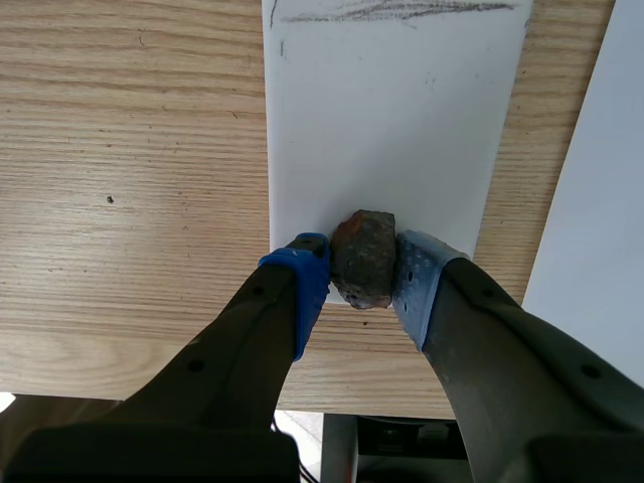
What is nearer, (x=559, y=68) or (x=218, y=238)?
(x=559, y=68)

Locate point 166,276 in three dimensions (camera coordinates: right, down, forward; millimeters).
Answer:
(-55, 10, 138)

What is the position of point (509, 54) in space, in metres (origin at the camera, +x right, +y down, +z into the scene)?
(0.042, -0.045, 0.090)

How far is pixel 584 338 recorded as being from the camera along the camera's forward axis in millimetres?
142

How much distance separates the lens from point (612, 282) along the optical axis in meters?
0.131

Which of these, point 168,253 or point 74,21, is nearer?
point 74,21

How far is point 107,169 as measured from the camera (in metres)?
0.120

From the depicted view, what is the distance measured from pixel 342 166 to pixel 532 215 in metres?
0.063

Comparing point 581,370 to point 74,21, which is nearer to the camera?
point 581,370

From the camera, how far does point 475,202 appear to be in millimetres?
107

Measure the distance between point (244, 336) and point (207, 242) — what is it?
0.055 m

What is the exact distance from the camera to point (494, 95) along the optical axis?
0.094m

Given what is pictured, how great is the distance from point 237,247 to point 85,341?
3.09 inches

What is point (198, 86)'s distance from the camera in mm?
108

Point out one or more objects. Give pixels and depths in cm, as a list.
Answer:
- table [121,150]: 11.7 cm

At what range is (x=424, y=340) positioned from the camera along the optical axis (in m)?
0.118

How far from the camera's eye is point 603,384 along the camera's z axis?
69mm

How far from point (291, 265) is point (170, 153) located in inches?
1.96
